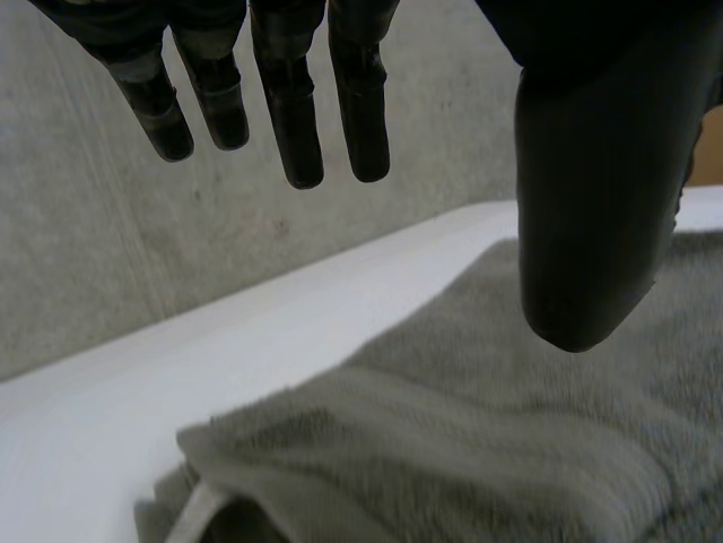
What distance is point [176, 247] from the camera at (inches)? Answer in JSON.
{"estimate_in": 24.3}
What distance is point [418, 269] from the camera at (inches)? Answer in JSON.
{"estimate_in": 24.2}
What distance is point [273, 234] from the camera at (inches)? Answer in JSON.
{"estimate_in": 27.6}
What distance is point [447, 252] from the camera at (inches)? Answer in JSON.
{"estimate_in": 26.2}
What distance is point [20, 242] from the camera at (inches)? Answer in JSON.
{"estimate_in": 20.3}
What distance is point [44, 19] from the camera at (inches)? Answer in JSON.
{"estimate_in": 20.1}
